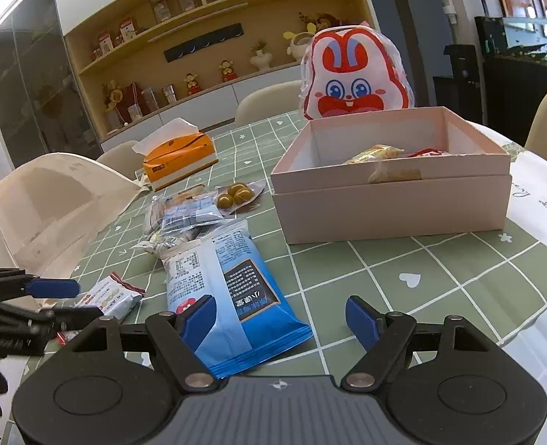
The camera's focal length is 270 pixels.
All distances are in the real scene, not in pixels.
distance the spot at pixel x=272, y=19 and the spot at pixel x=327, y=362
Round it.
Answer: Looks like 68 inches.
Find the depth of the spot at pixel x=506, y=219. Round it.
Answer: Estimated at 7 inches.
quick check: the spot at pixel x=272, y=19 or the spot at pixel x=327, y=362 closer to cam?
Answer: The spot at pixel x=327, y=362 is nearer.
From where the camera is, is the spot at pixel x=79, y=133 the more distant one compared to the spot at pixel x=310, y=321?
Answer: Yes.
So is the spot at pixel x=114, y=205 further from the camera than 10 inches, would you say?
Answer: Yes.
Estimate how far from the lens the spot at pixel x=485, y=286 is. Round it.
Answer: Roughly 5 inches from the viewpoint.
